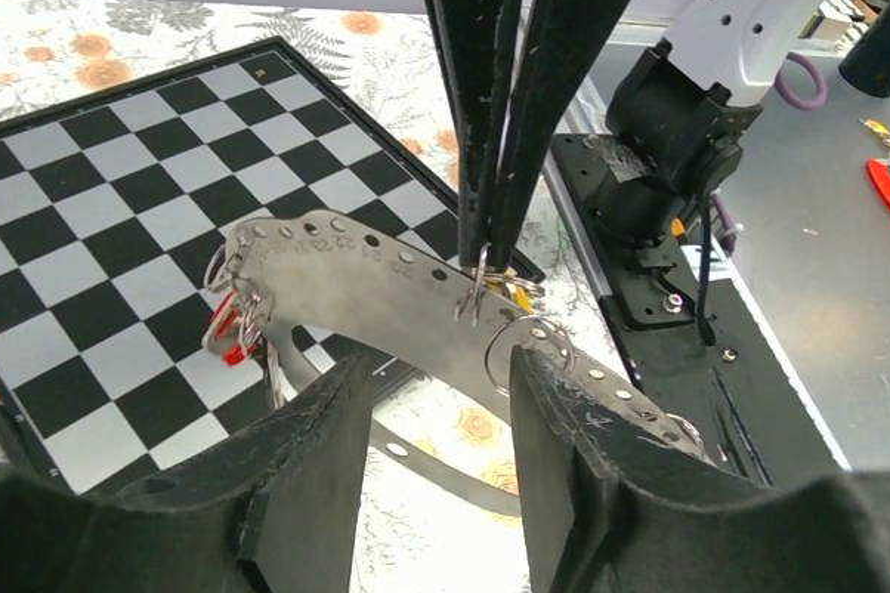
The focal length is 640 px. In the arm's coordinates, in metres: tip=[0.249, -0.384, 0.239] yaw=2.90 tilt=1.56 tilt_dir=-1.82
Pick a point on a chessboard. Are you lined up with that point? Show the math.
Chessboard: pixel (51, 221)
Where the gripper would land if lowered vertically: (367, 588)
Error right in the image ≈ -0.212 m
Error up in the image ≈ 0.196 m
Image right, in the arm's axes = (cos(yaw), sin(yaw)) = (cos(2.90), sin(2.90)) = (-0.971, 0.239)
Image up, in the arm's axes = (-sin(yaw), cos(yaw)) = (-0.239, -0.971)
Move = error right × image right + error up × image up = -0.212 × (-0.971, 0.239) + 0.196 × (-0.239, -0.971) = (0.159, -0.241) m
New position = tip + move = (0.249, -0.384) + (0.159, -0.241) = (0.408, -0.625) m
Length of the move = √(0.159² + (-0.241)²) = 0.289 m
Lined up (within 0.02 m)? 0.289 ≥ 0.02, so no
